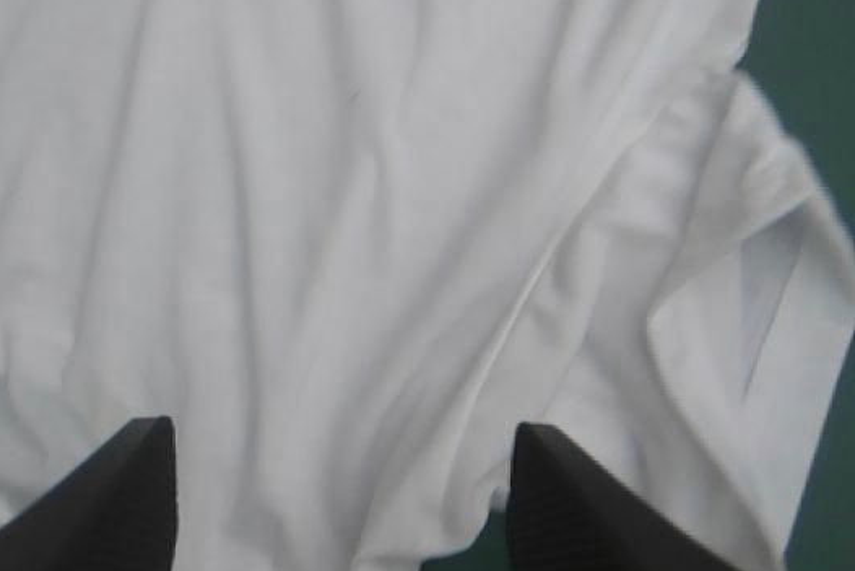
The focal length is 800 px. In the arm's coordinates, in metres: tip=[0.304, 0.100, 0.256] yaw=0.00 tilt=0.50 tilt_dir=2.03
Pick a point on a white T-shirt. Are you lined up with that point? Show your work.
White T-shirt: pixel (355, 194)
Spot straight below the gripper: (446, 394)
Error right in the image ≈ -0.036 m
Error up in the image ≈ 0.075 m
Image right, in the arm's axes = (cos(yaw), sin(yaw)) = (cos(0.00), sin(0.00)) = (1.000, 0.000)
Image up, in the arm's axes = (-sin(yaw), cos(yaw)) = (0.000, 1.000)
Move = error right × image right + error up × image up = -0.036 × (1.000, 0.000) + 0.075 × (0.000, 1.000) = (-0.036, 0.075) m
Goal = tip + move = (0.304, 0.100) + (-0.036, 0.075) = (0.268, 0.175) m
Distance to move = √((-0.036)² + 0.075²) = 0.083 m
Lined up (within 0.02 m)? 0.083 ≥ 0.02, so no
